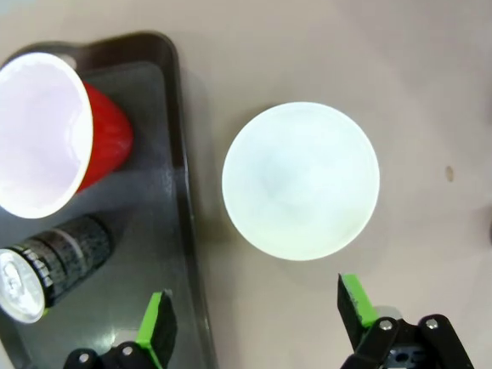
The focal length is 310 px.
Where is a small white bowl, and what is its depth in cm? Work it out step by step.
Position in the image: (301, 179)
Endpoints: (300, 102), (300, 260)
Apparent size = 260 - 102 = 158 px
True size: about 11.8 cm
Distance from the camera = focal length * true size / apparent size = 310 * 11.8 / 158 = 23.2 cm
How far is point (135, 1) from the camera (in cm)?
22.8
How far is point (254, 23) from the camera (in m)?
0.236
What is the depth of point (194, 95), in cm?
24.0
